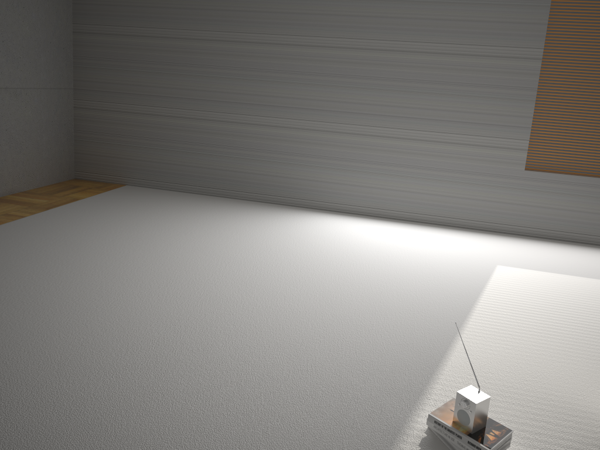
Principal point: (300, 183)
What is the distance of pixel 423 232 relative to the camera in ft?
16.6

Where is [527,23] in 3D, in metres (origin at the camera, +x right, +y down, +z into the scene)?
(2.14, -1.51, 4.88)

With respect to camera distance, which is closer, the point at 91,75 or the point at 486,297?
the point at 486,297

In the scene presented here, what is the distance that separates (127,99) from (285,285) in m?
3.54

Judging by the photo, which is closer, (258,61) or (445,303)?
(445,303)

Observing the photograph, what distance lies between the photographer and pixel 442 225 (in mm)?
5395

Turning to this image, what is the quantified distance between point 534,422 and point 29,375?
2.22 metres

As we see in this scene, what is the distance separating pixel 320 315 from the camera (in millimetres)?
3107

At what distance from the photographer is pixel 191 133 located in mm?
5888

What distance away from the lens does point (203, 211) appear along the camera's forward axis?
526 cm

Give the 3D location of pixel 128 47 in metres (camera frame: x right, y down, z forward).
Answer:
(-1.95, -1.54, 5.89)

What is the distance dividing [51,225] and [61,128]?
1965mm

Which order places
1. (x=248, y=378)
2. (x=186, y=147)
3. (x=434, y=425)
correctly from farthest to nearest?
(x=186, y=147)
(x=248, y=378)
(x=434, y=425)

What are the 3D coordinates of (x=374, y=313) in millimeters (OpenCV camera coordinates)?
(456, 801, 3185)

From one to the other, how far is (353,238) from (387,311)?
1509 millimetres

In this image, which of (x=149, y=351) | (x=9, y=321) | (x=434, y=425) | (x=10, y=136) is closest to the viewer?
(x=434, y=425)

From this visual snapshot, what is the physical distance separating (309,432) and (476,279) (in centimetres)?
227

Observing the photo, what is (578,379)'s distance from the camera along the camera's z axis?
102 inches

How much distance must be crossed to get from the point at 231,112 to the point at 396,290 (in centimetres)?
300

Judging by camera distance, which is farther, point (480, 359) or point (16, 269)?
point (16, 269)

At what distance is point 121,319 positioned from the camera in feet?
9.44

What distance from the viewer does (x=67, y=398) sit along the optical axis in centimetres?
216

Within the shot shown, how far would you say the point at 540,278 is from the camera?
4022mm
